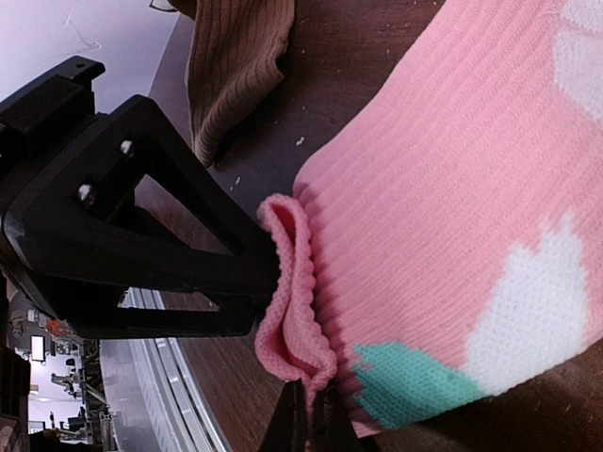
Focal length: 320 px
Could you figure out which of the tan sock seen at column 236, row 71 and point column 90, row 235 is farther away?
the tan sock seen at column 236, row 71
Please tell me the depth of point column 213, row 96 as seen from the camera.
16.4cm
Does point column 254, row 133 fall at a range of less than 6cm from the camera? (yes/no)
no
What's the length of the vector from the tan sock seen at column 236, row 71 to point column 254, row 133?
3.7cm
